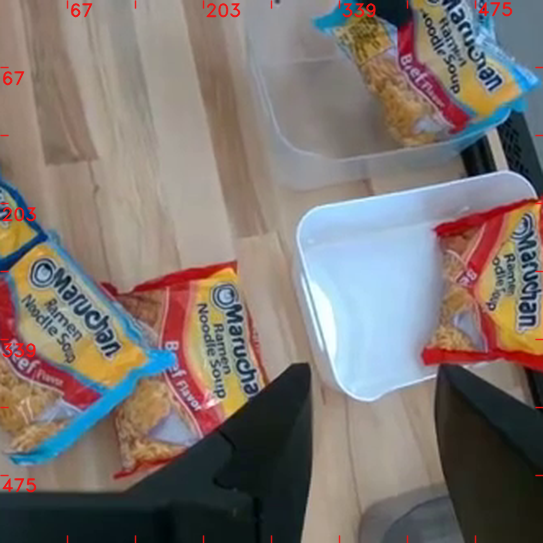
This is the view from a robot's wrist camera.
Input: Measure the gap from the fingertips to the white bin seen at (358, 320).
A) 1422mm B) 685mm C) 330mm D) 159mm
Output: C)
